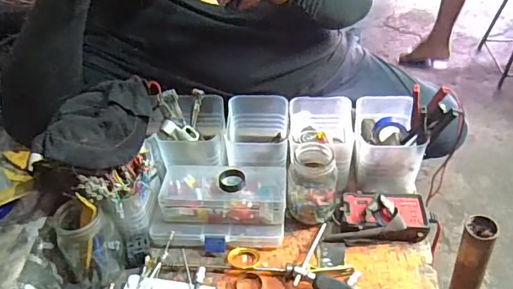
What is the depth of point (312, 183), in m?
0.558
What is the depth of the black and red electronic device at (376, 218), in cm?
58.9
